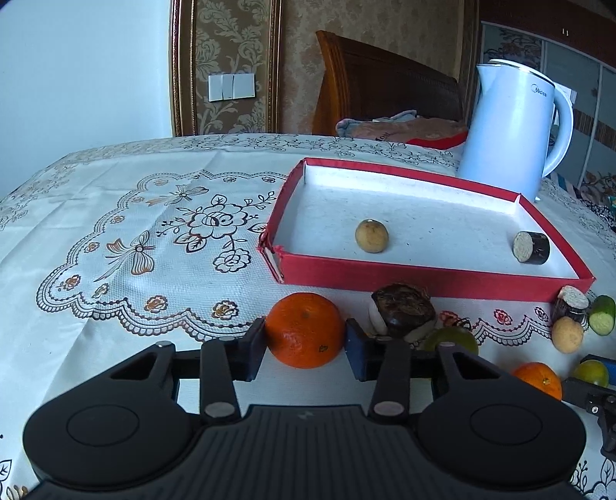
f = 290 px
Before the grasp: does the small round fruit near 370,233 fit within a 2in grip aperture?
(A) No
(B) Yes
B
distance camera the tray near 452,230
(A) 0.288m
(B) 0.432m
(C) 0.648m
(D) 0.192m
A
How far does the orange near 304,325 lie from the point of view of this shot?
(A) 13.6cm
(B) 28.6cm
A
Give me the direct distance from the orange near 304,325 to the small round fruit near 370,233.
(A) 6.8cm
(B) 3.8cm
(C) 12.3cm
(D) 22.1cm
C
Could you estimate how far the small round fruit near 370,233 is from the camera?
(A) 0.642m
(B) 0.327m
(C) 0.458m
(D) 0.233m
D
